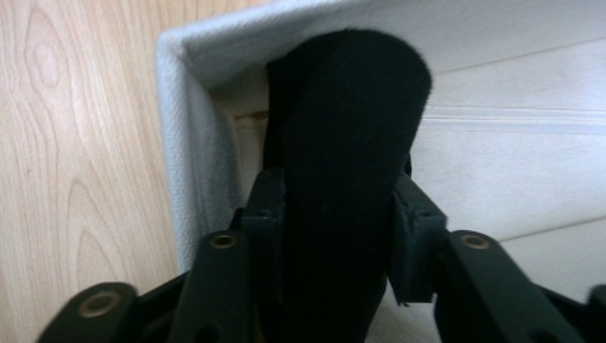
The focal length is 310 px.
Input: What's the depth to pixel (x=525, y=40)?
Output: 17.1 cm
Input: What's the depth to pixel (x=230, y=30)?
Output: 9.6 cm
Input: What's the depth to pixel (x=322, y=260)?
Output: 8.8 cm
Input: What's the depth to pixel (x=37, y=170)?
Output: 16.6 cm
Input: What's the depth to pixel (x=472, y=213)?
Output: 17.3 cm
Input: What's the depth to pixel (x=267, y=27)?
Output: 9.9 cm
